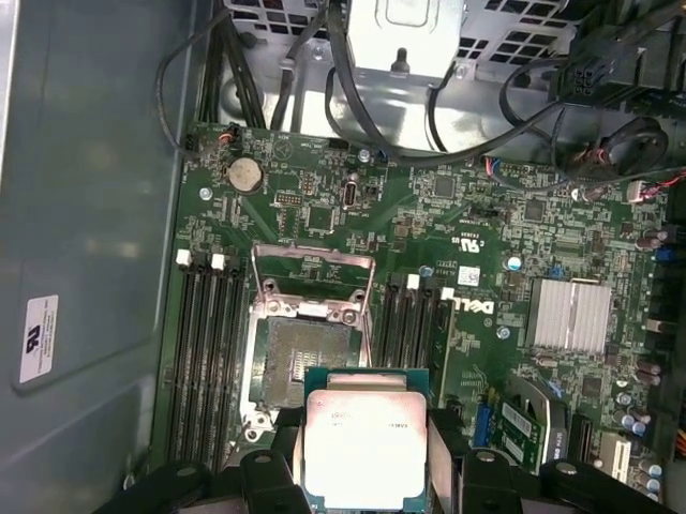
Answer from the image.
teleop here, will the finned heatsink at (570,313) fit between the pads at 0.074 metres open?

Yes

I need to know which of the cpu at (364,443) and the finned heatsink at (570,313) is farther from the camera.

I'd go with the finned heatsink.

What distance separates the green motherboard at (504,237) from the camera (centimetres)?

Around 26.7 centimetres.

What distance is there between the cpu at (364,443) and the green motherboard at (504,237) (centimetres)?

Roughly 17.3 centimetres.

